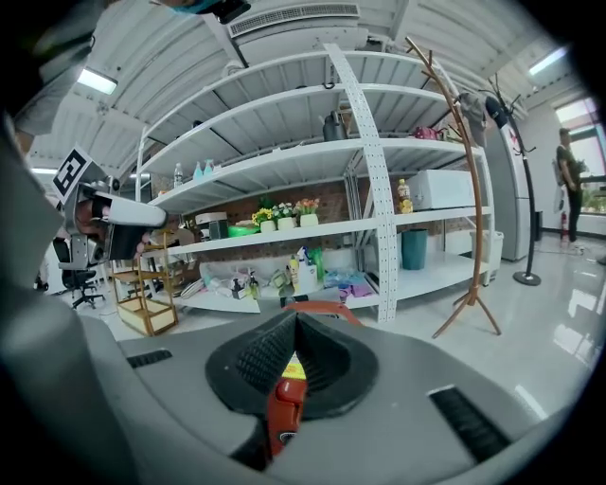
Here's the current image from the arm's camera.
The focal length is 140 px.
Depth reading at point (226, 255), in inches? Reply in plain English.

From where the picture was taken, point (226, 255) is about 60.6 in away.

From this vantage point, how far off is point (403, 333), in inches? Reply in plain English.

The distance from the camera to point (403, 333) is 23.6 in.

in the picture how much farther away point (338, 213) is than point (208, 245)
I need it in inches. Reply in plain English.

Subtracting the depth of point (208, 245) from that of point (338, 213) gives 20.0 in.

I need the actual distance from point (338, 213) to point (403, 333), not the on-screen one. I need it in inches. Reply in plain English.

From point (338, 213) to point (403, 333) it is 42.4 in.

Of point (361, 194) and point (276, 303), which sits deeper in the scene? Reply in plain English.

Of point (361, 194) and point (276, 303), the camera is farther from point (361, 194).

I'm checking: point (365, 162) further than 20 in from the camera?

yes

